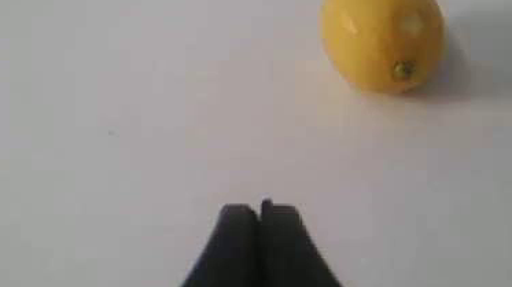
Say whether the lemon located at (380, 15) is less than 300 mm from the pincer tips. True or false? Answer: True.
